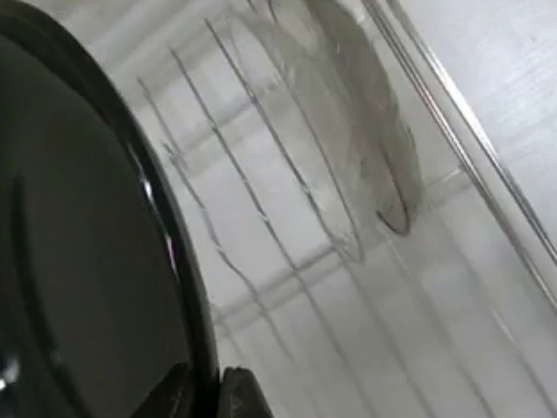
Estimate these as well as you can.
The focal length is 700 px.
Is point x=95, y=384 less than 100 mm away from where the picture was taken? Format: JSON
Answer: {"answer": false}
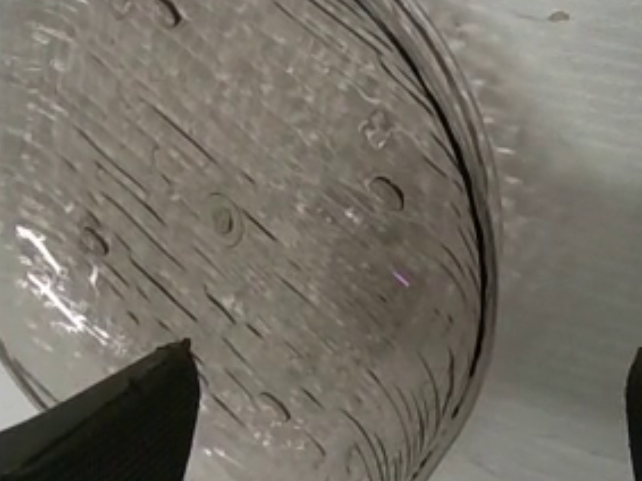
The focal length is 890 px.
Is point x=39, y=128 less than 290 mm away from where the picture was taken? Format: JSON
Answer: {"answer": true}
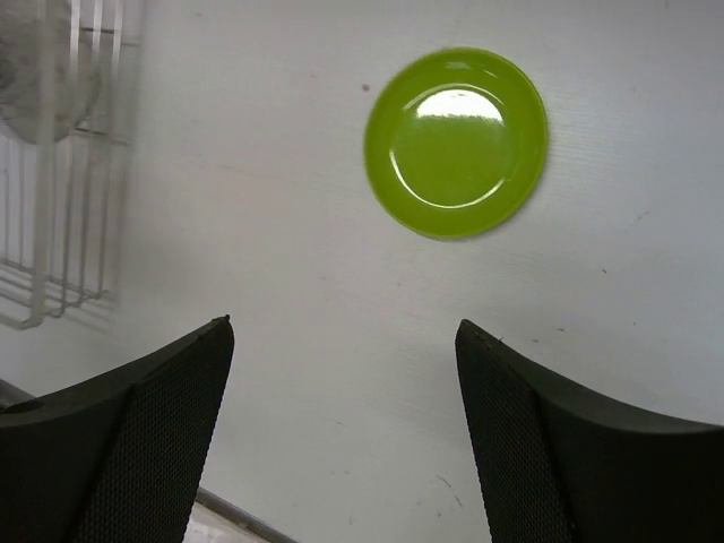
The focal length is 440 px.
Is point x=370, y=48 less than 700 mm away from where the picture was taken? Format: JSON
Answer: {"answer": true}
